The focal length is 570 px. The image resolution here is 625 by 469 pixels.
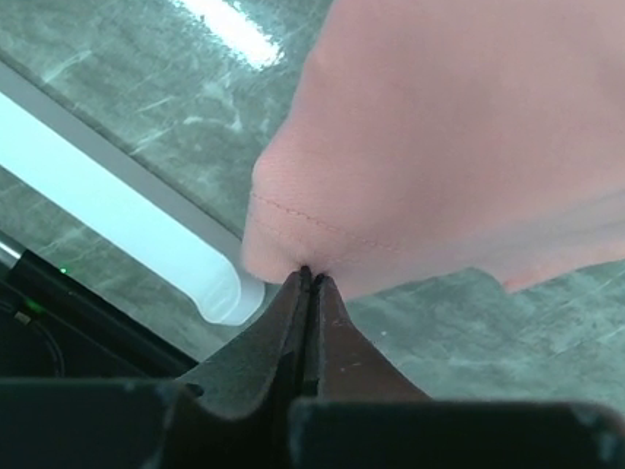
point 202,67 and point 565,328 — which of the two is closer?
point 202,67

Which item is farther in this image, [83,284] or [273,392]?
[83,284]

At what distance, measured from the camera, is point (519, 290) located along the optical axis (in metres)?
0.260

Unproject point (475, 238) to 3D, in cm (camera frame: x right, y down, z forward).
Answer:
(6.8, 0.2, 23.7)

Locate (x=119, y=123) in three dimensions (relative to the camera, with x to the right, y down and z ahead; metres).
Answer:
(-0.082, -0.047, 0.246)

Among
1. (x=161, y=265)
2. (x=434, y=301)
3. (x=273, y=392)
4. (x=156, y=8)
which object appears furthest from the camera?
(x=434, y=301)

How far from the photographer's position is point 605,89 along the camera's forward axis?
212 mm

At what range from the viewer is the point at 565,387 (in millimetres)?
294

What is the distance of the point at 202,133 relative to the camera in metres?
0.245

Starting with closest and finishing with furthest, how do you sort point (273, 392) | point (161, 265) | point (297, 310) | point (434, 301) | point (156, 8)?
1. point (273, 392)
2. point (297, 310)
3. point (156, 8)
4. point (161, 265)
5. point (434, 301)

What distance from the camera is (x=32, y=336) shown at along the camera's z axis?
0.279 m

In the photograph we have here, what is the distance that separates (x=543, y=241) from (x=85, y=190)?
19.6 centimetres

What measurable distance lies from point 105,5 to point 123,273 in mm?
125

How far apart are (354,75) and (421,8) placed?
35 millimetres

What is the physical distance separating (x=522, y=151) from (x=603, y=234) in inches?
2.25

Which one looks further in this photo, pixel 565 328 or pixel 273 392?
pixel 565 328

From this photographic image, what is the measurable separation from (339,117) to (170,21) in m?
0.076

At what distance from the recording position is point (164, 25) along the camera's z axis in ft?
0.736

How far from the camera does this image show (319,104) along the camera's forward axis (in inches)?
8.78

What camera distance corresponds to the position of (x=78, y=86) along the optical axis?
23.9cm

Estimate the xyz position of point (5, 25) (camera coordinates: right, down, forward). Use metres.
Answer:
(-0.123, -0.084, 0.230)

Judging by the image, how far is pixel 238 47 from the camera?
0.226 meters

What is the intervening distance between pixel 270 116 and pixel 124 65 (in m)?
0.063
